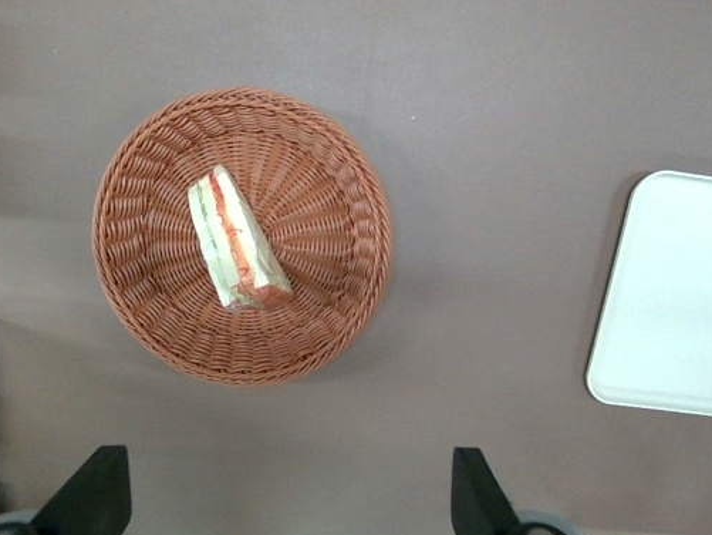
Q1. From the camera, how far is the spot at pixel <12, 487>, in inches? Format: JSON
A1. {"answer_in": 25.0}

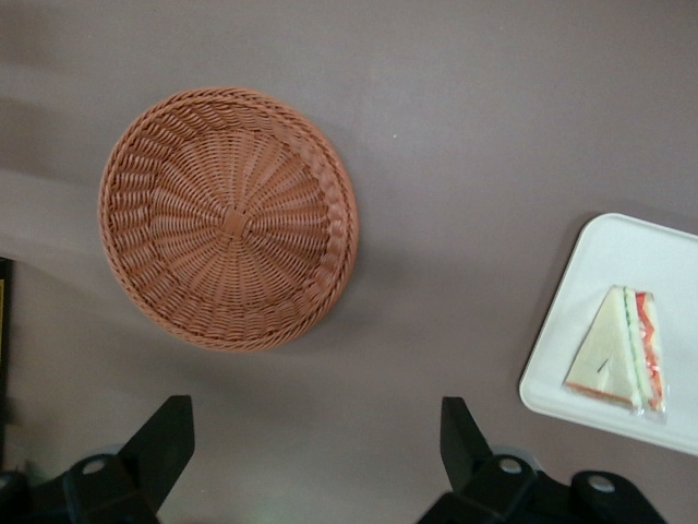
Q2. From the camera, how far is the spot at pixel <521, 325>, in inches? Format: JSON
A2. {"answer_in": 21.0}

